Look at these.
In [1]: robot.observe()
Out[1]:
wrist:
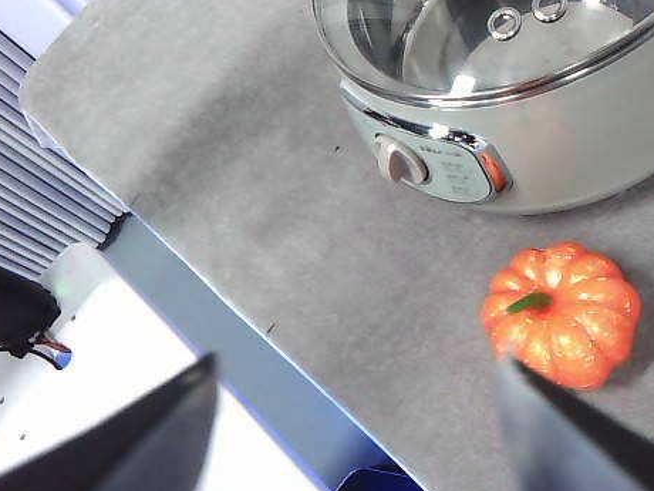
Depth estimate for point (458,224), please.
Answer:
Looks like 0.442 m.
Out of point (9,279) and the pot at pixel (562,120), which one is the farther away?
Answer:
point (9,279)
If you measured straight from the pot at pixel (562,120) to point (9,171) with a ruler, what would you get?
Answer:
Approximately 1.453 m.
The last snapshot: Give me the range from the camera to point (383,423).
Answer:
I'd say 0.404 m.
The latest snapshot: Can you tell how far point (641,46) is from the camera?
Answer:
Somewhere near 0.284 m.
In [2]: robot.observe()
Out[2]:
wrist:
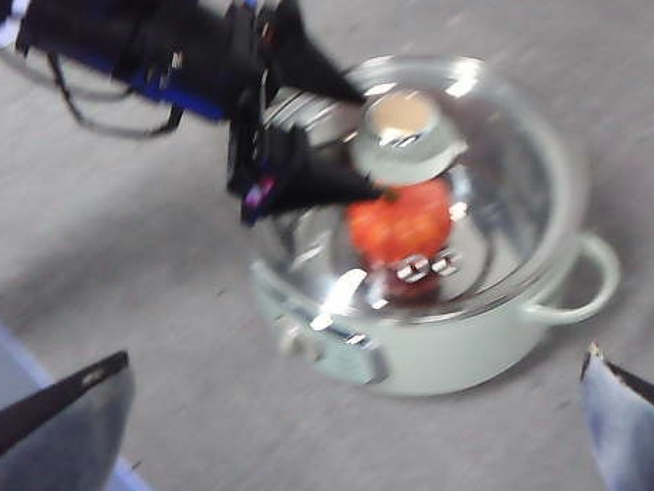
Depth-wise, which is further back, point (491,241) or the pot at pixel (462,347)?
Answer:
The more distant is point (491,241).
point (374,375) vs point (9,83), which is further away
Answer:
It would be point (9,83).
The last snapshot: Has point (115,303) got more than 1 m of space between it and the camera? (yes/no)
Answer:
no
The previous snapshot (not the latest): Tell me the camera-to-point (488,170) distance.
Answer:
0.345 m or so.
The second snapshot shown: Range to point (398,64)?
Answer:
About 0.494 m.
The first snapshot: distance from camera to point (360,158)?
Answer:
Approximately 0.508 m.
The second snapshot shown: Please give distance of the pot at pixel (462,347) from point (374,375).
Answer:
roughly 0.063 m
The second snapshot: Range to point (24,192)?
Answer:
Looks like 0.669 m.
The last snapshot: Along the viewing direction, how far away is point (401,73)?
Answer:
0.495 m.
